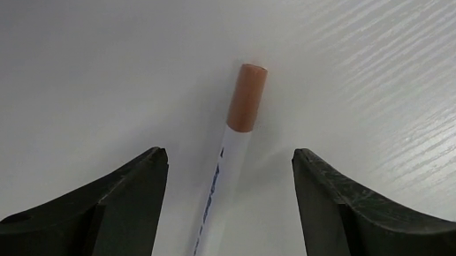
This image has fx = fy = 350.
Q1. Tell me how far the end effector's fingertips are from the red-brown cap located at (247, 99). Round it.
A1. Close to 3 cm.

